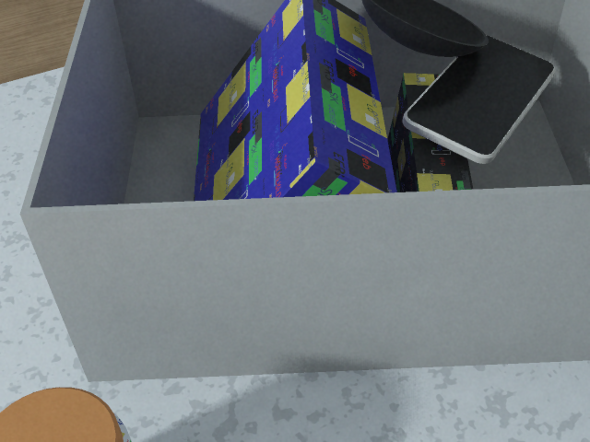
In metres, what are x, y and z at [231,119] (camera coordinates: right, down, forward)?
(-0.050, -0.081, 0.603)

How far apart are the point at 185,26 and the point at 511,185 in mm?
317

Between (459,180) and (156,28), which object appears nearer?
(459,180)

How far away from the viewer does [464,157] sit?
0.54 m

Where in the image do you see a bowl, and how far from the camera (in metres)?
(429, 21), 0.628 metres

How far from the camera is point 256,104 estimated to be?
567 mm

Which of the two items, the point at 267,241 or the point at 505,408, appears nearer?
the point at 267,241

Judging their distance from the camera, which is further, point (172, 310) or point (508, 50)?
point (508, 50)

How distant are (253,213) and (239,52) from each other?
310 mm

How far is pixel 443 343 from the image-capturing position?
520mm

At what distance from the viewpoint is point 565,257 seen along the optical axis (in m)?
0.46

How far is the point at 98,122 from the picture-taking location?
1.904ft

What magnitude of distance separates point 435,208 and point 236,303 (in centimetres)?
14.1

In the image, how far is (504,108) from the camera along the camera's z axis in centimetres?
55.1

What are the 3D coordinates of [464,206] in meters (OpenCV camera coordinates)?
(0.094, -0.008, 0.425)

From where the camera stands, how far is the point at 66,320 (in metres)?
0.49

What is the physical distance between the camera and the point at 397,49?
696mm
